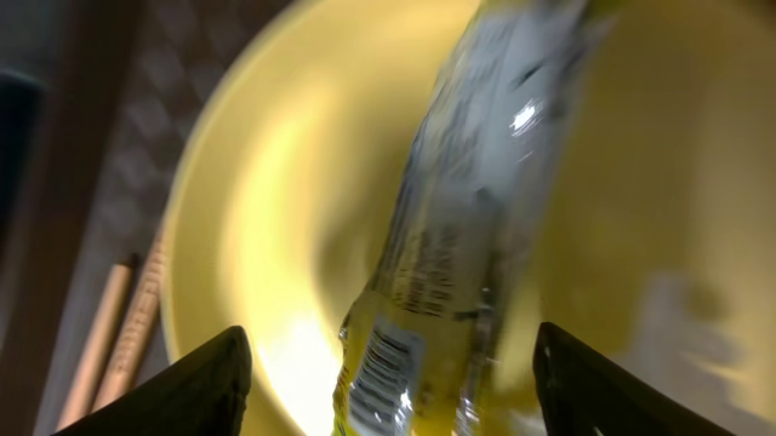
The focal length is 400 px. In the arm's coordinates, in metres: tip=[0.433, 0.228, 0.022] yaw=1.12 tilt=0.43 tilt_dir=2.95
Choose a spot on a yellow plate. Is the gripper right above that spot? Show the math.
Yellow plate: at (268, 242)
Where the gripper would land: (383, 360)
Error right in the picture ≈ -0.038 m
Error up in the picture ≈ 0.026 m
Picture right, in the arm's axes = (cos(yaw), sin(yaw)) = (cos(1.12), sin(1.12)) = (0.436, 0.900)
Picture up, in the arm's axes = (-sin(yaw), cos(yaw)) = (-0.900, 0.436)
Move = error right × picture right + error up × picture up = -0.038 × (0.436, 0.900) + 0.026 × (-0.900, 0.436) = (-0.040, -0.023) m
Goal = tip + move = (0.433, 0.228) + (-0.040, -0.023) = (0.393, 0.205) m
Length of the move = √((-0.040)² + (-0.023)²) = 0.046 m
Lined up (within 0.02 m)? 0.046 ≥ 0.02, so no
